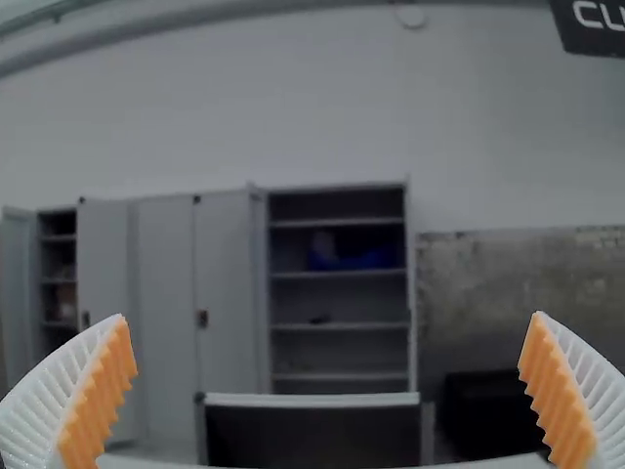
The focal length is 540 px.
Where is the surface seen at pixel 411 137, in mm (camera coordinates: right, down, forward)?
(730, -852, 4181)

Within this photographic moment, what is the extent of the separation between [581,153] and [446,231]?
55.05 inches

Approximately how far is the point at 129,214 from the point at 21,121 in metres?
1.905

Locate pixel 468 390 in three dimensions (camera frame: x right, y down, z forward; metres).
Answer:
(1.001, 0.981, 3.408)

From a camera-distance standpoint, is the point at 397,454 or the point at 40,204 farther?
the point at 40,204

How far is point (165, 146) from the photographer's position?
4347mm

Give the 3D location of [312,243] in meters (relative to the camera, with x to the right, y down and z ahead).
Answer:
(-0.049, -0.007, 4.039)

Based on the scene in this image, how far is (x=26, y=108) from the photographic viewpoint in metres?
4.527

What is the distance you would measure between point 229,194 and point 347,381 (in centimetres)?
161.2

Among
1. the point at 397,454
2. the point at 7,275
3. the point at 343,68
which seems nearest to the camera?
the point at 397,454

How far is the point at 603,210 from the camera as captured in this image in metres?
3.980

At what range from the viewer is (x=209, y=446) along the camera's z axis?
1.745 metres

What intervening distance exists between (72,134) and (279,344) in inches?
106.07

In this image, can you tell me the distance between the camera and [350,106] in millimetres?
4240

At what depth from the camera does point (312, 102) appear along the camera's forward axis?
4270 mm

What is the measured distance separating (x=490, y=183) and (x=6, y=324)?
4062 millimetres

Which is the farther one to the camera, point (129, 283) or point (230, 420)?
point (129, 283)

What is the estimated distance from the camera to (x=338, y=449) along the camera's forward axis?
1.664m

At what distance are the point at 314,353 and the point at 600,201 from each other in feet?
8.836

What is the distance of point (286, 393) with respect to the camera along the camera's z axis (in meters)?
3.950

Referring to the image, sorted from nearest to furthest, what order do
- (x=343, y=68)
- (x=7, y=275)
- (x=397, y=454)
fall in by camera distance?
(x=397, y=454)
(x=7, y=275)
(x=343, y=68)

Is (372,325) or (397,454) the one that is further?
(372,325)

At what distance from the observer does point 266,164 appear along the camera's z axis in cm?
428.6
